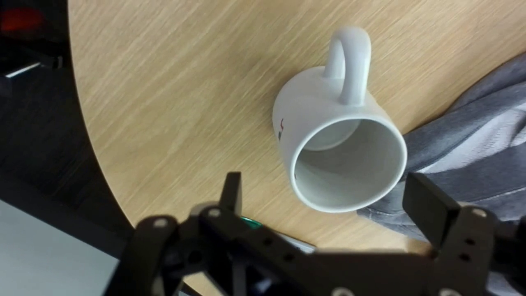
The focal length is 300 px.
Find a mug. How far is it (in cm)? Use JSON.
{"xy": [312, 96], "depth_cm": 22.9}
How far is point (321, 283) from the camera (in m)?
0.072
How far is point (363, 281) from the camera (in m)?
0.084
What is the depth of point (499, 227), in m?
0.112
